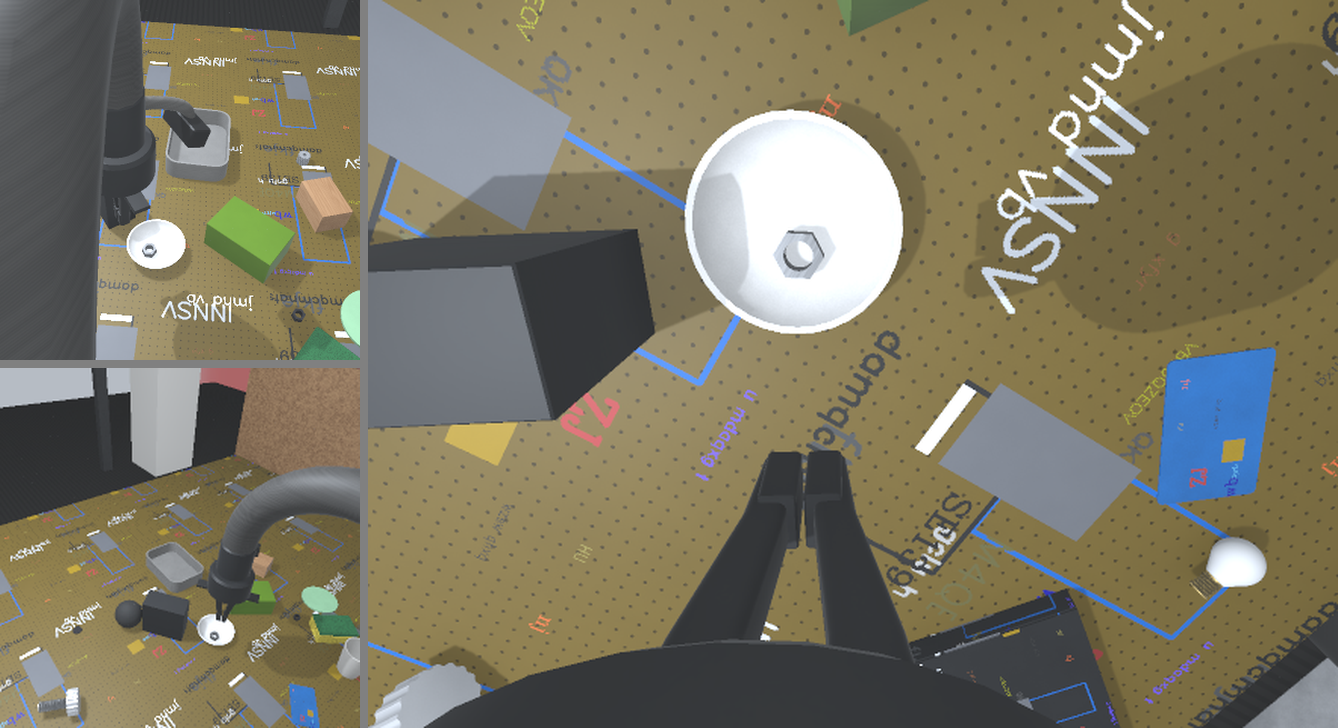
Query: distance from the nut at (799, 271) to the card at (1215, 425)? Answer in a sentence.
Result: I get 0.231 m.
Query: does the card at (1215, 425) sit further than 0.4 m away from the lens
Result: No.
Query: How far off is the nut at (799, 271) from whoever took this picture? Answer in a sentence.
Result: That's 0.233 m.
Query: Let me know whether the box at (501, 323) is farther from the camera than 0.1 m.
Result: Yes.
Query: how far away is the bowl at (783, 196) from the camera in this shot
Tell me briefly.
Result: About 0.231 m.
Query: Let me check the distance from the bulb at (1231, 565) to the box at (501, 323). Answer in a sentence.
Result: My estimate is 0.355 m.
